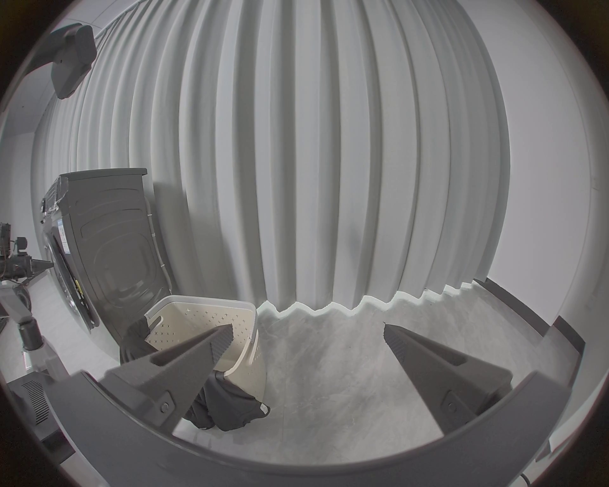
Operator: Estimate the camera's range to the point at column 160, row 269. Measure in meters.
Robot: 0.635
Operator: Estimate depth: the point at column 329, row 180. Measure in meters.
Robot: 0.700
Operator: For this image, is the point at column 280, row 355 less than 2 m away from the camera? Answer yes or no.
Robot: Yes.
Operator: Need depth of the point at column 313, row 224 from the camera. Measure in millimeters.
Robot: 751
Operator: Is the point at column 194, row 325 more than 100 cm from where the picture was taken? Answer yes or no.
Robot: No.
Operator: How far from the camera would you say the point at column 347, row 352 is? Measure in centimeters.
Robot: 65.4
